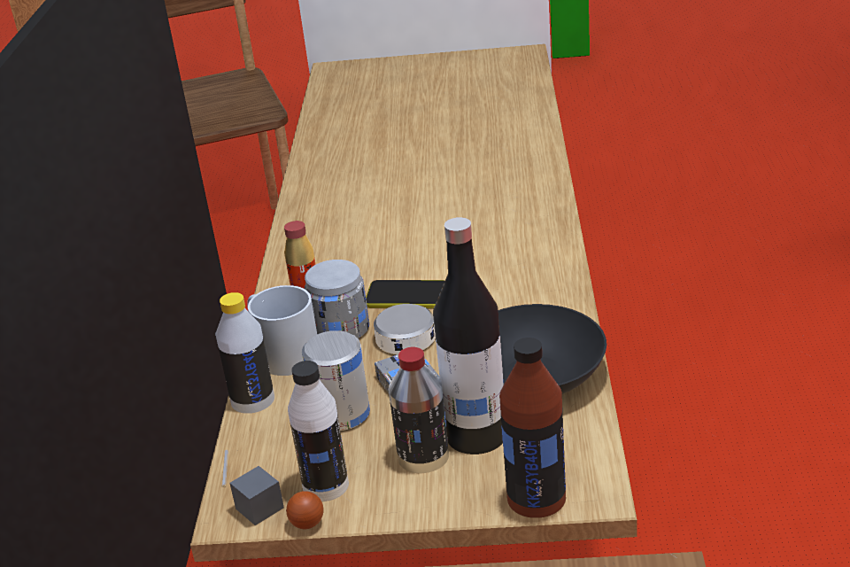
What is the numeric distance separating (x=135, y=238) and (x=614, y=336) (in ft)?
4.162

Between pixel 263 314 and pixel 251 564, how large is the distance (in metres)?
0.933

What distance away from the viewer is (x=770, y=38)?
454.4 cm

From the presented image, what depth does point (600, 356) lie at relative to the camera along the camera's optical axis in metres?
1.542

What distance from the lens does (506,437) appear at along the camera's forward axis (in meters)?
1.323

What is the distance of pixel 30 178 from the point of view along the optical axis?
1.766 meters

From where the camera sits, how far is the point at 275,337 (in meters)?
1.610

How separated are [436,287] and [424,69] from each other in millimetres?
883

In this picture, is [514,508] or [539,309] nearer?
[514,508]

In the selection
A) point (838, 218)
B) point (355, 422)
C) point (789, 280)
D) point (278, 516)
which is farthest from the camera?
point (838, 218)

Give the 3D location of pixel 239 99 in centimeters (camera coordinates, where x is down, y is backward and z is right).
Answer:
(-50.7, -331.5, -51.1)

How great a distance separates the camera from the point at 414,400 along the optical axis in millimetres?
1391

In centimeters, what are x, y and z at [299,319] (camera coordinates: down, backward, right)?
(4.8, -160.9, -16.8)

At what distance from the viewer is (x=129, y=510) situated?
2.113 meters

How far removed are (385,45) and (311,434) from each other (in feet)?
4.660

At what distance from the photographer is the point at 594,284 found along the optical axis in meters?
3.200

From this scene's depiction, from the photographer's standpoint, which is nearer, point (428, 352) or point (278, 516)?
point (278, 516)
